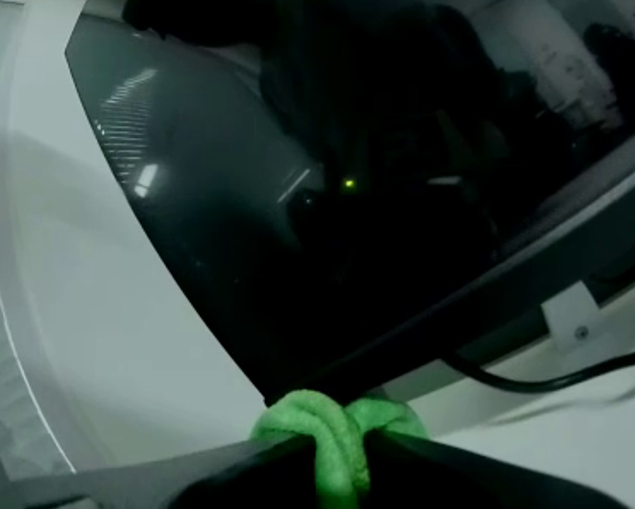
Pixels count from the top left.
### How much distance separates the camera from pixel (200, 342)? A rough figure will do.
33 cm.

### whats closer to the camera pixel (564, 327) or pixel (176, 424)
Pixel (564, 327).

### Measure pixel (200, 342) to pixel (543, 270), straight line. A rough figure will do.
38 cm.

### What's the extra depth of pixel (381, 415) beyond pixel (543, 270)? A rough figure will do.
3 cm.

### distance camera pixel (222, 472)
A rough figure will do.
5 cm.

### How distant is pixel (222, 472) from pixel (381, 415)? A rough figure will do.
7 cm.

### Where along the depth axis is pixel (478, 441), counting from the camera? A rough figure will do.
12 cm.

